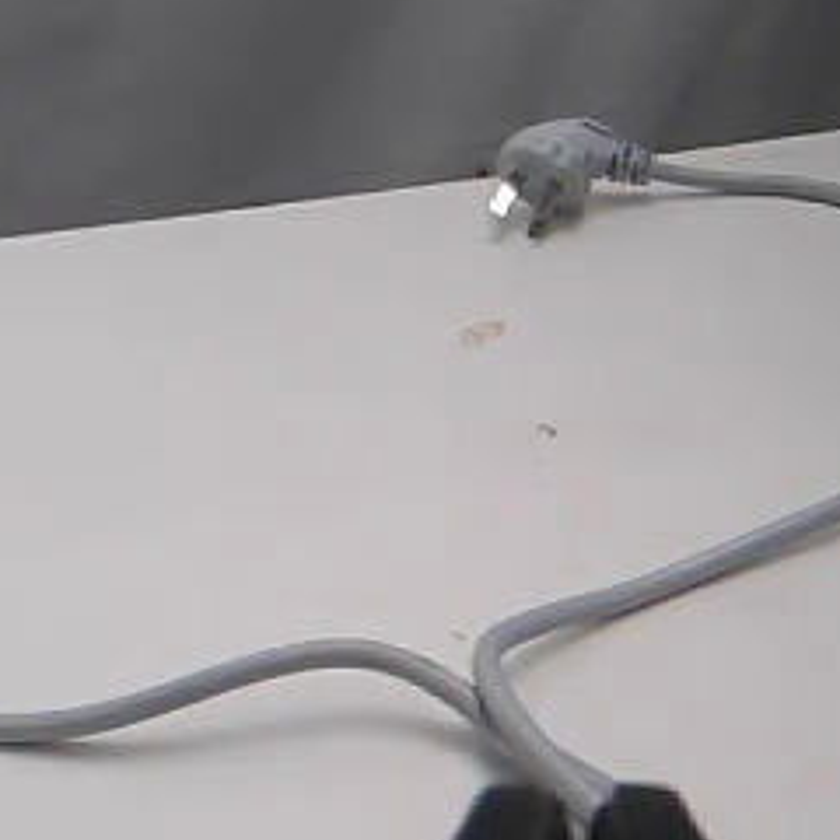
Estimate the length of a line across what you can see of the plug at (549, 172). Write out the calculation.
Real span ≈ 5.2 cm
Endpoints: (492, 202), (617, 137)
Span in pixels = √((617 − 492)² + (202 − 137)²) = 141 px
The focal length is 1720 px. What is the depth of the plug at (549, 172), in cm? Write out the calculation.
Depth = focal length × real span / span in pixels = 1720 × 5.2 / 141 = 63.4 cm
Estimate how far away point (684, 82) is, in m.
0.966
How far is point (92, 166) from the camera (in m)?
0.937
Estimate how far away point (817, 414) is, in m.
0.510
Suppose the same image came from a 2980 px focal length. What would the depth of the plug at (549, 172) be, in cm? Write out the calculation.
Depth = focal length × real span / span in pixels = 2980 × 5.2 / 141 = 109.9 cm
